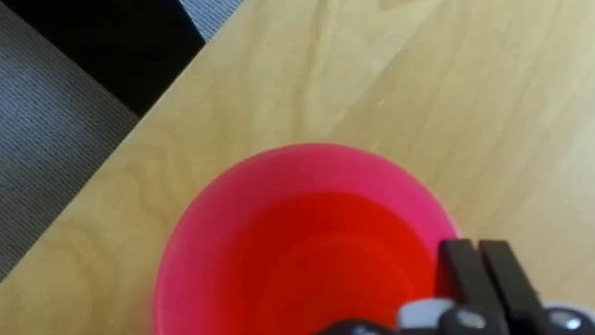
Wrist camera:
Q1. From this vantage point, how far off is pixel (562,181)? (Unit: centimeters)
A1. 28.5

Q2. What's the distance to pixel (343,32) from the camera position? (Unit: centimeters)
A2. 30.9

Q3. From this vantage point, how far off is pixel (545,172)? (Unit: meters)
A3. 0.287

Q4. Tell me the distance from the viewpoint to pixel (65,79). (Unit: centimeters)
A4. 118.1

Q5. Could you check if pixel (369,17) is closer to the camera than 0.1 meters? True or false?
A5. false

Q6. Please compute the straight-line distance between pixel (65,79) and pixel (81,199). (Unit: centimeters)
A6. 92.7

